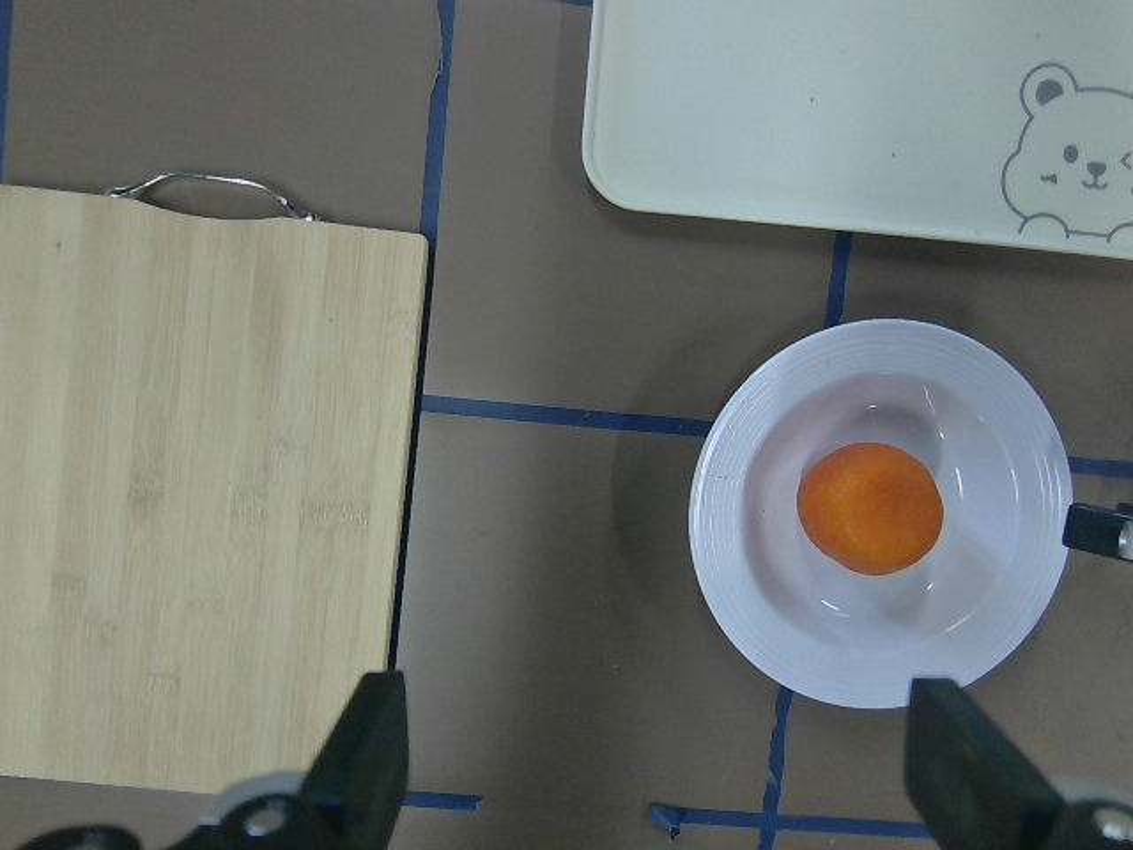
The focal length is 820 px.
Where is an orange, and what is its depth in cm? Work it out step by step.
Location: (871, 509)
Edge pixels: (811, 538), (932, 478)
Size in pixels = sqrt((932 - 811)^2 + (538 - 478)^2) = 135 px
Real size: about 7.3 cm
Depth = focal length * real size / size in pixels = 820 * 7.3 / 135 = 44.3 cm
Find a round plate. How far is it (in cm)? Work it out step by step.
Location: (840, 636)
Edge pixels: (861, 707), (896, 321)
Size in pixels = sqrt((896 - 861)^2 + (707 - 321)^2) = 388 px
Real size: about 22.7 cm
Depth = focal length * real size / size in pixels = 820 * 22.7 / 388 = 48.0 cm
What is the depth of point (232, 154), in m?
0.46
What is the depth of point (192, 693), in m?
0.48
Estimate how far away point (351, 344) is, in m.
0.46
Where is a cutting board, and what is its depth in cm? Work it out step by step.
Location: (209, 376)
Edge pixels: (163, 786), (213, 220)
Size in pixels = sqrt((213 - 163)^2 + (786 - 220)^2) = 568 px
Real size: about 33.5 cm
Depth = focal length * real size / size in pixels = 820 * 33.5 / 568 = 48.4 cm
